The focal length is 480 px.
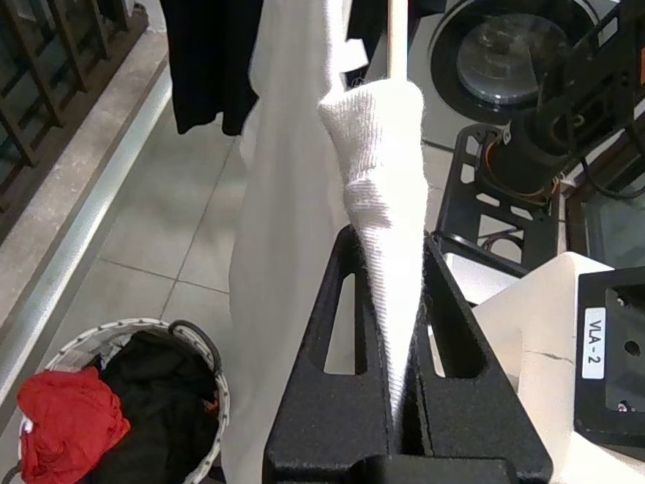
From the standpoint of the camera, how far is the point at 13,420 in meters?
1.146

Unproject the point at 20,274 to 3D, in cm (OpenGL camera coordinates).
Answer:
(-64.5, -6.9, -103.4)

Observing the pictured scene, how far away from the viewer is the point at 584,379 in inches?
9.03

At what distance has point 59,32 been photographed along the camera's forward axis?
43.22 inches

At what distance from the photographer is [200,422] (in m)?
0.940

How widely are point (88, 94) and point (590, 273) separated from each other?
128.8cm

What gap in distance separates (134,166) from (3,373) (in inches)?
27.11

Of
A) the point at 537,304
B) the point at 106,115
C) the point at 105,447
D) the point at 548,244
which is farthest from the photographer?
the point at 106,115

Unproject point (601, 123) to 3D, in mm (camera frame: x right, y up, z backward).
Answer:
(268, 114, -448)

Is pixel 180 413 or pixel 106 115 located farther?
pixel 106 115

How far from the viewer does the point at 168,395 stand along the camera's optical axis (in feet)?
3.044

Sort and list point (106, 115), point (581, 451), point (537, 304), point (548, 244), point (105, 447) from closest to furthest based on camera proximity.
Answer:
point (581, 451) < point (537, 304) < point (548, 244) < point (105, 447) < point (106, 115)

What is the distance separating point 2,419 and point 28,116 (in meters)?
0.705

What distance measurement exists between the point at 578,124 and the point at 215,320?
1.121 metres

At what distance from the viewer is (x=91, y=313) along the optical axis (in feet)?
4.338

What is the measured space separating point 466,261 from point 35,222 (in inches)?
38.95

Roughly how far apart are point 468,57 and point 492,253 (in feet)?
3.787

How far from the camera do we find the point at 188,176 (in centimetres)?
160.0

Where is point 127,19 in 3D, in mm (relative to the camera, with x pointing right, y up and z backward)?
(-548, 624, -1363)

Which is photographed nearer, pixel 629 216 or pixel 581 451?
pixel 581 451

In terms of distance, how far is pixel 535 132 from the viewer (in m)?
0.510

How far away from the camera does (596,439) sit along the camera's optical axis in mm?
214

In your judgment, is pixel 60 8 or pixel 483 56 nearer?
pixel 60 8
